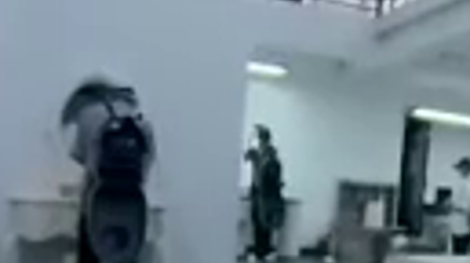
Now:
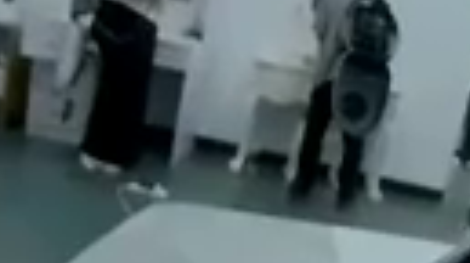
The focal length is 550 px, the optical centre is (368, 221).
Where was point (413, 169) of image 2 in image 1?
out of view
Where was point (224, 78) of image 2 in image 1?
out of view
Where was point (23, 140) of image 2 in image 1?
out of view
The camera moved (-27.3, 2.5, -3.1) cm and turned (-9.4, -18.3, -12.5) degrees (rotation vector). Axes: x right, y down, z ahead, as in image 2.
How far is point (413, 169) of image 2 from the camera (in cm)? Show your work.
Match in image 1: out of view, so can't triangulate
Estimated depth ≈ 409.7 cm
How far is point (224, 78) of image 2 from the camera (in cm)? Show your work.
Match in image 1: out of view, so can't triangulate
Estimated depth ≈ 364.7 cm
